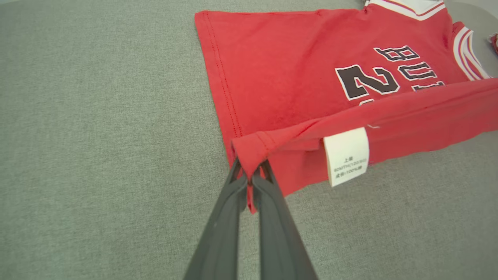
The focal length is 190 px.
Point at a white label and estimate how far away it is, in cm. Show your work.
Position in the image: (346, 155)
Opposite edges: (326, 162), (369, 151)
Size in pixels = √((369 - 326)² + (162 - 151)²) = 44 px
Real size ≈ 2.7 cm
Depth = focal length · real size / size in pixels = 190 · 2.7 / 44 = 11.7 cm
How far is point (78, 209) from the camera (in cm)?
14.2
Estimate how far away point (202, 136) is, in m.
0.169
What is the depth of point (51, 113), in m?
0.165
